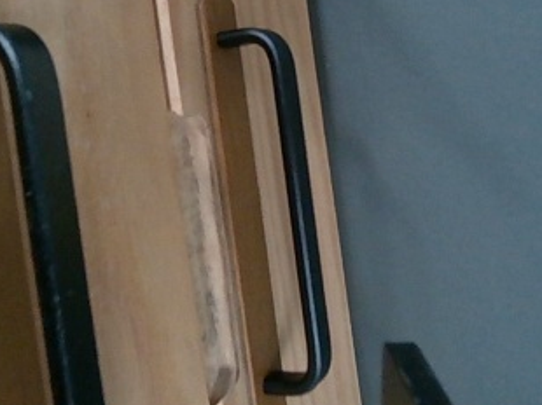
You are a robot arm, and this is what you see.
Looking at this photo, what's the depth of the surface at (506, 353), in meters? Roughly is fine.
0.41

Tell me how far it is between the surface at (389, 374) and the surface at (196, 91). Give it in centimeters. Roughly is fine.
18

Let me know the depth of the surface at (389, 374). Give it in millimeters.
137

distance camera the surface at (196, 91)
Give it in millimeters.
289

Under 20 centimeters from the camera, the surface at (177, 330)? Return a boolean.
False

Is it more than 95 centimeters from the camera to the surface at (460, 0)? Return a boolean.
False

